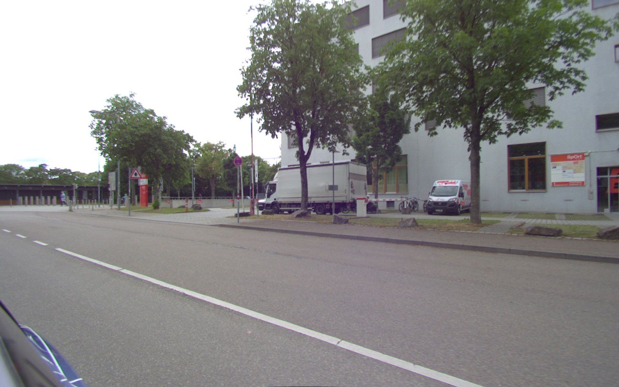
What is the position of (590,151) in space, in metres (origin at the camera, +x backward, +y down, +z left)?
(-21.06, -2.58, -18.74)

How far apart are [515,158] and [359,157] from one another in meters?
11.5

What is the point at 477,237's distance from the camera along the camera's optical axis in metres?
9.11

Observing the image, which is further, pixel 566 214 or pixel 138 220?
pixel 566 214

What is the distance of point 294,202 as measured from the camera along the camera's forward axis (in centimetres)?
2340

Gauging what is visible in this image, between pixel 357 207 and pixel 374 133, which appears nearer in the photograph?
pixel 357 207

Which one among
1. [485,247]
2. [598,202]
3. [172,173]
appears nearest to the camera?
[485,247]

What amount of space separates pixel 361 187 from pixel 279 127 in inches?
336

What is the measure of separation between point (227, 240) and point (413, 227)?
6.47 meters

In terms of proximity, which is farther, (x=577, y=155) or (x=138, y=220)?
(x=577, y=155)

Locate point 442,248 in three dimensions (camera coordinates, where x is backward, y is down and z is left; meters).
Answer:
(-8.13, 1.38, -3.49)

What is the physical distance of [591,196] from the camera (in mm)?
21033

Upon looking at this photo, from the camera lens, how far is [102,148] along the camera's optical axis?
30310 mm

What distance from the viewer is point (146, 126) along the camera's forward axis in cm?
2563

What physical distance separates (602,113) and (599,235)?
17658 millimetres

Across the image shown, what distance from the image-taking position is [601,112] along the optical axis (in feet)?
68.1

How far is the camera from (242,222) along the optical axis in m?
15.2

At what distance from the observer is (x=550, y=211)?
880 inches

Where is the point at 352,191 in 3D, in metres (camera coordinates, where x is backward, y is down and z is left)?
(-20.94, -0.05, -3.09)

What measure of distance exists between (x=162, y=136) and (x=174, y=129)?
1550 millimetres

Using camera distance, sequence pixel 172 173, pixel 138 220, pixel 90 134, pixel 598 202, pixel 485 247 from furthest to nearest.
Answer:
1. pixel 172 173
2. pixel 90 134
3. pixel 598 202
4. pixel 138 220
5. pixel 485 247

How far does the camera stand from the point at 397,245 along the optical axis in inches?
348

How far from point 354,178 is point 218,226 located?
1013cm
